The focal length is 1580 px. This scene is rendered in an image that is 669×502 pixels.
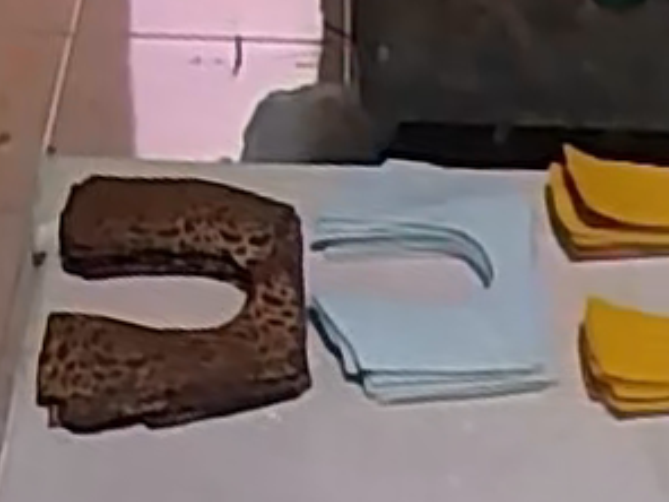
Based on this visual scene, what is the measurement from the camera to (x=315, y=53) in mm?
2424

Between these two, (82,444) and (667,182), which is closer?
(82,444)

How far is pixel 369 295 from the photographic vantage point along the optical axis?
86.8 cm

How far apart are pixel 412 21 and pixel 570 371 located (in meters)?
0.413

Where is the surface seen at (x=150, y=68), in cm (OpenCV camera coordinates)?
(-30.4, -30.0, 258.2)

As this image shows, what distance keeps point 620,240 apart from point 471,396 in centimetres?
13.5

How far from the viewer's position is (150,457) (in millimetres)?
780

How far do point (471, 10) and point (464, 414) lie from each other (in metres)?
0.407

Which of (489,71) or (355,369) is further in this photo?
(489,71)

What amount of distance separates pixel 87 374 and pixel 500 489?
0.693 feet

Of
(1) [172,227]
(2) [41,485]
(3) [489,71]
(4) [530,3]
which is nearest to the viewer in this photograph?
(2) [41,485]

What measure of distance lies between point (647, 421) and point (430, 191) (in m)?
0.177

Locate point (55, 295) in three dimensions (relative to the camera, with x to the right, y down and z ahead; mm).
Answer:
(-155, 25, 868)

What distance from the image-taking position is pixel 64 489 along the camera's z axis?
75.8 centimetres

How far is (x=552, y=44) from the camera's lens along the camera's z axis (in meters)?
1.076

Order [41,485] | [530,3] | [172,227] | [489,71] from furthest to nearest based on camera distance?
[530,3] → [489,71] → [172,227] → [41,485]

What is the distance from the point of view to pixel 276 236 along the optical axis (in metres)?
0.871

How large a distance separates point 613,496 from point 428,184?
210 millimetres

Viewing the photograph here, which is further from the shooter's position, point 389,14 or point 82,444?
point 389,14

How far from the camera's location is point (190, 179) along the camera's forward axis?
0.905 metres

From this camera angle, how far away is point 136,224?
858mm

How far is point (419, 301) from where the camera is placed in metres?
0.866

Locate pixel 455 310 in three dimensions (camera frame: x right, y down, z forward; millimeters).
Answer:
(65, 32, 859)
